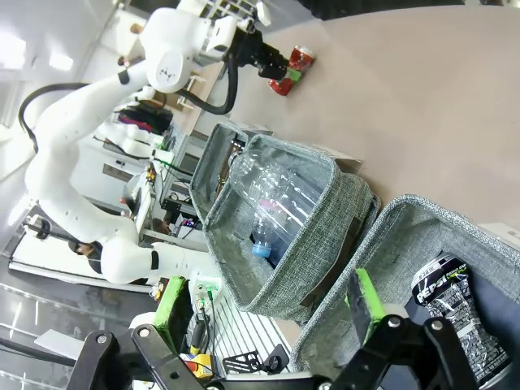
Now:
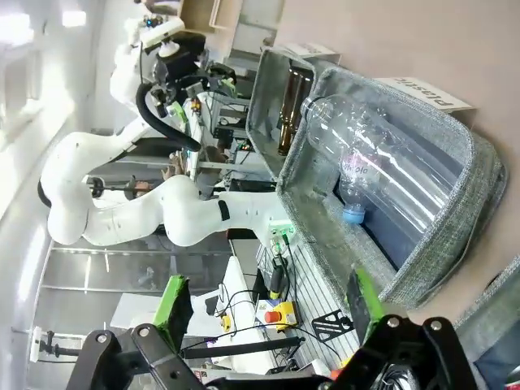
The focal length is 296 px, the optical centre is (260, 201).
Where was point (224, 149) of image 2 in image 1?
[169, 224]
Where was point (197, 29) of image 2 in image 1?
[166, 104]
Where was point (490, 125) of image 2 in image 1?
[369, 172]
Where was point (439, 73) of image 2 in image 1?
[339, 140]
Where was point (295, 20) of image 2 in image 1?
[247, 103]
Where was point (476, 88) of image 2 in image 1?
[362, 147]
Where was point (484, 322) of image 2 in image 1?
hidden
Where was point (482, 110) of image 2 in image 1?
[365, 162]
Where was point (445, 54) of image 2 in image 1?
[345, 126]
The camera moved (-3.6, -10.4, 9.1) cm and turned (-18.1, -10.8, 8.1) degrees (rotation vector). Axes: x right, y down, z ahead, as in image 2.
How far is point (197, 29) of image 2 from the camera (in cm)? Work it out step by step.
Same point in image 1: (166, 104)
Lens distortion: too large to triangulate
Depth by eye ≈ 201.6 cm
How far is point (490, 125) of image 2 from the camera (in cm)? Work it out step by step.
Same point in image 1: (369, 172)
Lens distortion: too large to triangulate
Depth by eye ≈ 23.9 cm
